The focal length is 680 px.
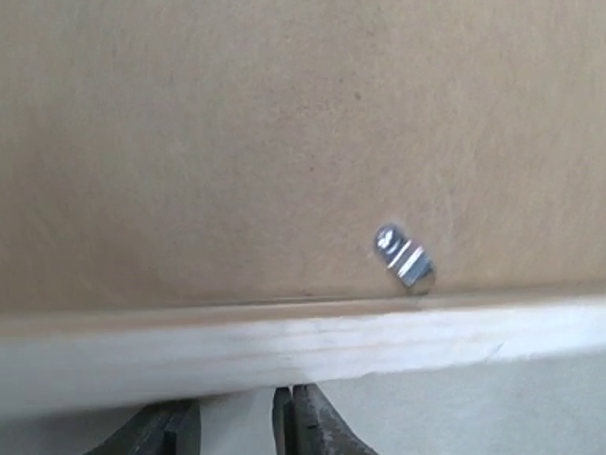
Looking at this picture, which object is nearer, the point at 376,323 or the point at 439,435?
the point at 376,323

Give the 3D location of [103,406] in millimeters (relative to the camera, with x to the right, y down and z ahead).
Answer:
(-41, 37, 136)

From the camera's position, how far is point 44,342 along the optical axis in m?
0.124

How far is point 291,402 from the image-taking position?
0.128 m

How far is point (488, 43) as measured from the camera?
17.6 centimetres

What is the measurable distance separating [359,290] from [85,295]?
6.8cm

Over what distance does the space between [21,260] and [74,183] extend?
0.69 inches

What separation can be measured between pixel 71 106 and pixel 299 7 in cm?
5.2

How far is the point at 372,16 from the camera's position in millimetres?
156

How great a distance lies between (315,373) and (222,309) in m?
0.032

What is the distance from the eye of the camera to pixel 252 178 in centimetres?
14.8

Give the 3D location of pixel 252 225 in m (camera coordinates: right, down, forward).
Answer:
(-0.011, 0.000, 0.150)

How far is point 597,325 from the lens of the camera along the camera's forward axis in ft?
0.727

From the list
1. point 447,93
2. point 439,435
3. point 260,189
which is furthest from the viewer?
point 439,435

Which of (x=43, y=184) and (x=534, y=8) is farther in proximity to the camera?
(x=534, y=8)

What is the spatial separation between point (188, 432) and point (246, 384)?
1.16 inches

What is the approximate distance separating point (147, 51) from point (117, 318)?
53 mm

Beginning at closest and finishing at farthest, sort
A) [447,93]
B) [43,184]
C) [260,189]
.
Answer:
1. [43,184]
2. [260,189]
3. [447,93]

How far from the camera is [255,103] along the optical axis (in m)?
0.145

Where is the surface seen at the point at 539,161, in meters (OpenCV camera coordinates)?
(0.066, -0.018, 0.195)

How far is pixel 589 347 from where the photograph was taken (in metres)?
0.225

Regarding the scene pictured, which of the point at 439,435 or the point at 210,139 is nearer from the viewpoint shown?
the point at 210,139

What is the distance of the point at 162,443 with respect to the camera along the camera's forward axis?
0.105 metres
